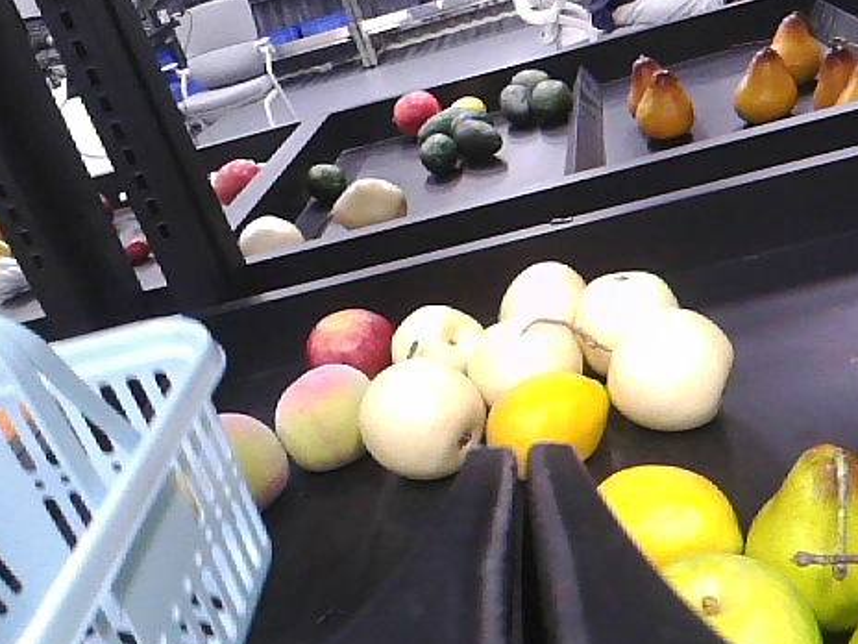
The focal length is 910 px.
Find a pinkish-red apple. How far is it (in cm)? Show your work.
Pixel: (318, 406)
Edge pixels: (315, 471), (324, 366)
Size in pixels = sqrt((324 - 315)^2 + (471 - 366)^2) = 105 px
True size ≈ 7.8 cm
Depth = focal length * true size / size in pixels = 910 * 7.8 / 105 = 67.6 cm
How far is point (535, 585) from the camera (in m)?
0.100
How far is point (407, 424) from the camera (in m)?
0.603
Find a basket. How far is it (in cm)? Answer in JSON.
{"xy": [100, 548], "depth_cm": 35.6}
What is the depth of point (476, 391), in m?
0.634
